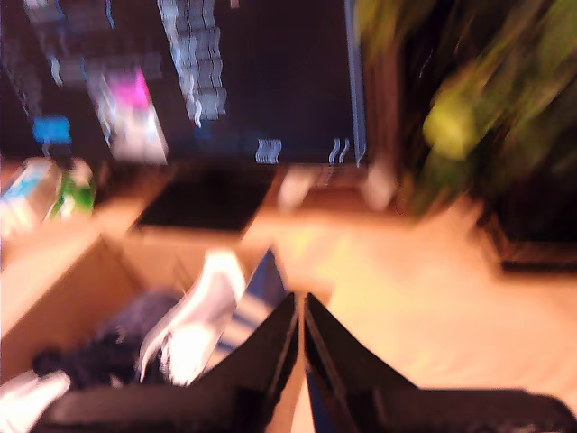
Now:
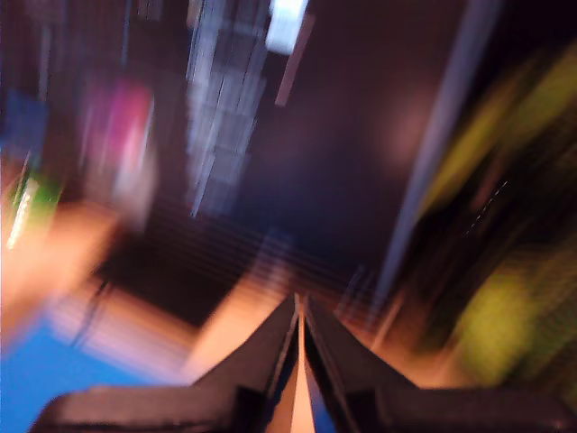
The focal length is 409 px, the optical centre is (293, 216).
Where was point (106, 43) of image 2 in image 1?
out of view
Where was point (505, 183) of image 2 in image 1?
out of view
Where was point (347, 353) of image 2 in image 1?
on the gripper
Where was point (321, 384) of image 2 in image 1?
on the gripper
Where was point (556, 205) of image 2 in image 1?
out of view
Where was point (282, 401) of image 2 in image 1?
on the gripper
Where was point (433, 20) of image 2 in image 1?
out of view
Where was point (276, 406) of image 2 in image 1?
on the gripper
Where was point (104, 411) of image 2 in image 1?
on the gripper
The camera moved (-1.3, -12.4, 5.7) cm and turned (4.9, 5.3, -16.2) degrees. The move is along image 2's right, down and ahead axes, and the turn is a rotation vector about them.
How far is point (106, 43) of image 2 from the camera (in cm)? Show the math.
Match in image 1: out of view, so can't triangulate
Depth by eye ≈ 34.0 cm
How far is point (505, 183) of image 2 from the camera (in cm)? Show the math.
Match in image 1: out of view, so can't triangulate
Depth by eye ≈ 34.8 cm
